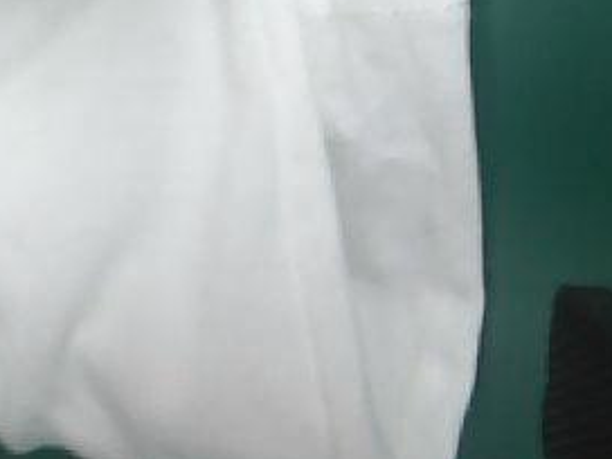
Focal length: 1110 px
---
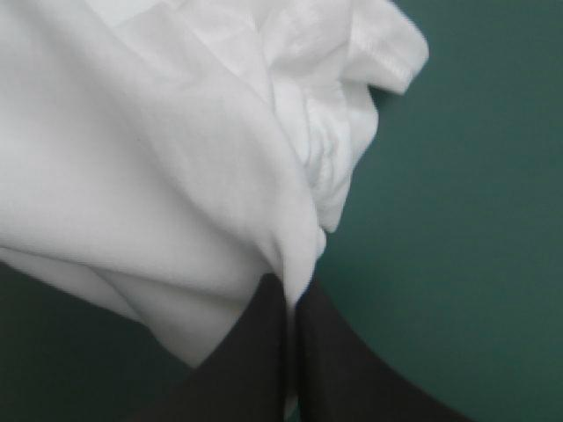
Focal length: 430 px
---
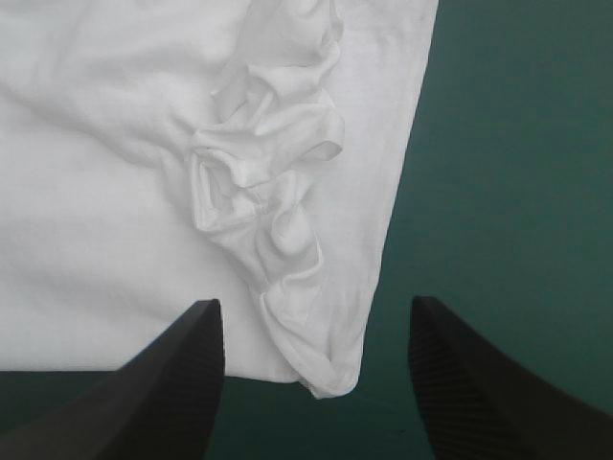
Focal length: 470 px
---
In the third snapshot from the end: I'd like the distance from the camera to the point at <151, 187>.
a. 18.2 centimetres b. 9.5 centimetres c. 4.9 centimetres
a
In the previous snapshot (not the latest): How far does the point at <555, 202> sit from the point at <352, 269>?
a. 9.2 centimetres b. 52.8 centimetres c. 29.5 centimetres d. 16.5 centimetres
a
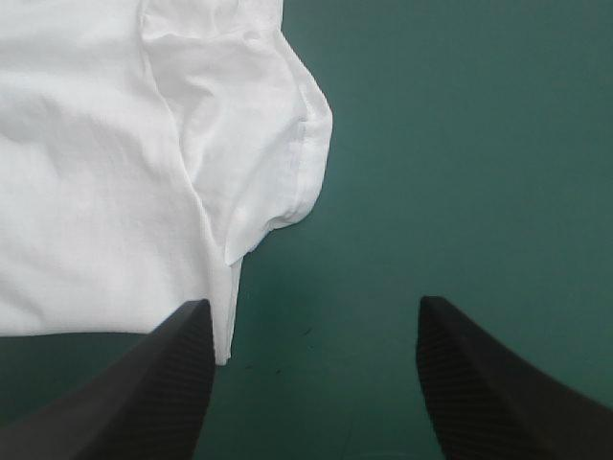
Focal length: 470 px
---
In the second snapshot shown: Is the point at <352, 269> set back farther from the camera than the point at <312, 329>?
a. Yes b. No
a
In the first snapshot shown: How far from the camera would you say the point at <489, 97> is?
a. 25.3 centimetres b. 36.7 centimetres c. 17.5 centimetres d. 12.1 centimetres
c
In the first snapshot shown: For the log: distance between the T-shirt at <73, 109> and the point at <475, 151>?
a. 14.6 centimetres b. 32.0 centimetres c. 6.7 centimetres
c
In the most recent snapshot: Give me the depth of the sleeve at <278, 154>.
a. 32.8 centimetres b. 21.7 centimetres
a
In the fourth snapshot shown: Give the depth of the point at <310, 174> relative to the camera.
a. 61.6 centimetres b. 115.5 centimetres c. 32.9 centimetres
c
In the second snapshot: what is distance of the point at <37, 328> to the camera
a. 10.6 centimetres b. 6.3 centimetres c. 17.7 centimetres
c
